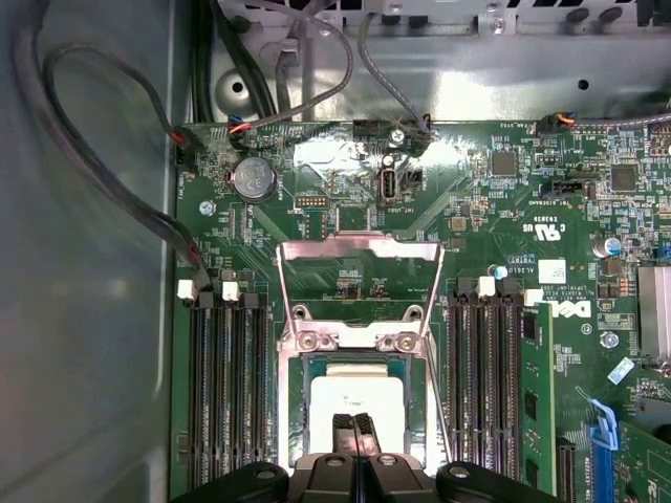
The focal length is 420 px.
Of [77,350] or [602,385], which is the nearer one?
[77,350]

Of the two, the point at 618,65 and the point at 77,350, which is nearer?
the point at 77,350

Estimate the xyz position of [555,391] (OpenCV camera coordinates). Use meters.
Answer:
(0.105, 0.064, 0.196)

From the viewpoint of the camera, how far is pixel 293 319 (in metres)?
0.199

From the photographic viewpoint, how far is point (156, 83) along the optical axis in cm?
19.2

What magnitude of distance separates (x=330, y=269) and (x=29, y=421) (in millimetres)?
128

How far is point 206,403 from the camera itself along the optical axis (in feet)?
0.655

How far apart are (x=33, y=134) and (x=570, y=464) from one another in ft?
0.792

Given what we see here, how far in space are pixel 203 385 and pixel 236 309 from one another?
1.65 inches

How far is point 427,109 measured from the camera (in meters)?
0.221

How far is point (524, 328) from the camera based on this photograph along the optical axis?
0.188 metres

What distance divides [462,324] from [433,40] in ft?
0.499

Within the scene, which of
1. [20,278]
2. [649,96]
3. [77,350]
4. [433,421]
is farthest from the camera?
[649,96]

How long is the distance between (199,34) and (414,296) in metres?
0.184

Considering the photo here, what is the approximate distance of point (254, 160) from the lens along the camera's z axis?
0.201 metres

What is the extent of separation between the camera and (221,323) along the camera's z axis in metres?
0.198

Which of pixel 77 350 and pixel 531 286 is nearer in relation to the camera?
pixel 77 350

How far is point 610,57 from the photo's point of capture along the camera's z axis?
21.9 cm

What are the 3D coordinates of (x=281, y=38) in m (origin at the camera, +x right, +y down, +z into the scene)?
(-0.030, -0.121, 0.228)

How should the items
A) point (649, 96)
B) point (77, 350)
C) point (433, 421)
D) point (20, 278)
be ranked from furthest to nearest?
point (649, 96) → point (433, 421) → point (77, 350) → point (20, 278)

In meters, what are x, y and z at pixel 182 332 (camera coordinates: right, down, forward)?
(-0.075, 0.037, 0.203)

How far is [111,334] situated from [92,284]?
0.077 ft

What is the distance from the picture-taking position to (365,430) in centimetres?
13.8
